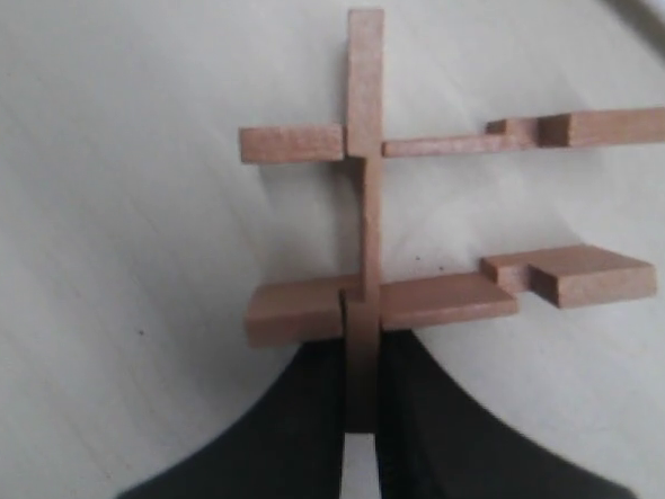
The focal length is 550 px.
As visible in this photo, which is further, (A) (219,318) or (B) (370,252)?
(A) (219,318)

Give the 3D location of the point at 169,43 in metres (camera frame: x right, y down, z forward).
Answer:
(-0.034, -0.043, 0.115)

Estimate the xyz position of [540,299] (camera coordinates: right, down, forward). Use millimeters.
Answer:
(48, 11, 128)

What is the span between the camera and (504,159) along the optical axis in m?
0.122

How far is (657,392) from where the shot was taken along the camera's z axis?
0.434 ft

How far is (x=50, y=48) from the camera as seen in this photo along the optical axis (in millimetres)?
115

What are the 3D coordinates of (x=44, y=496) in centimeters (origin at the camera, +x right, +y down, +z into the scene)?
(-6.5, 5.6, 13.0)

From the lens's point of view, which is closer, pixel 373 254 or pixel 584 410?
pixel 373 254

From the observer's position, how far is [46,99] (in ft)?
0.382

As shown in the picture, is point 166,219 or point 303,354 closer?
point 303,354

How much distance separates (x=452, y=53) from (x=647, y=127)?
0.041m

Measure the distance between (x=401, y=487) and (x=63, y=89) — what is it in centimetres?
10.1

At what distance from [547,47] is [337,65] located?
45 millimetres

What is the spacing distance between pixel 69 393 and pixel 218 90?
7.5cm

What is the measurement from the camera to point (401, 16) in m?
0.116

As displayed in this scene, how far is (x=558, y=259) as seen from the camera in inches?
4.56

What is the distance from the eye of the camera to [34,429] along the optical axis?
5.01 inches

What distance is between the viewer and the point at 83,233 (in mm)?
121

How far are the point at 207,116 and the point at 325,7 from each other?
0.111 ft

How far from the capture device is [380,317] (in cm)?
10.6

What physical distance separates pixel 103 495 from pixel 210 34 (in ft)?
0.346
